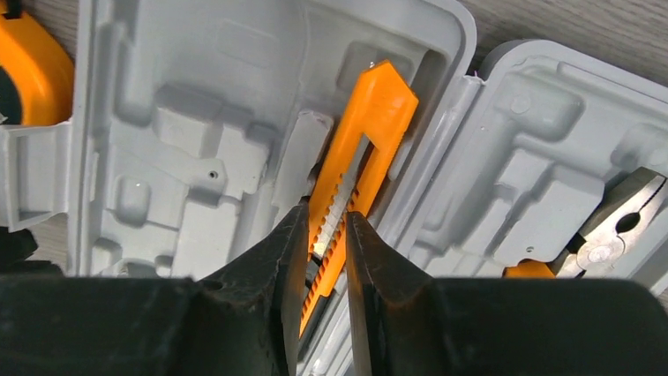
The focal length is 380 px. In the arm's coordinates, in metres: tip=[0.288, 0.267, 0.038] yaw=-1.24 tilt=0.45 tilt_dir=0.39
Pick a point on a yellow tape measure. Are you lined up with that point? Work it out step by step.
Yellow tape measure: pixel (15, 66)
Going straight down, the gripper lands at: (325, 209)
Gap right in the image ≈ -0.107 m
Gap up in the image ≈ 0.056 m
Image right, in the arm's axes = (cos(yaw), sin(yaw)) = (cos(-1.24), sin(-1.24)) = (0.325, -0.946)
Image up, in the arm's axes = (-sin(yaw), cos(yaw)) = (0.946, 0.325)
Move = gap right × image right + gap up × image up = -0.107 × (0.325, -0.946) + 0.056 × (0.946, 0.325) = (0.018, 0.119) m
New position = tip + move = (0.288, 0.267) + (0.018, 0.119) = (0.306, 0.386) m
Length of the move = √(0.018² + 0.119²) = 0.120 m
Lined up (within 0.02 m)? 0.120 ≥ 0.02, so no
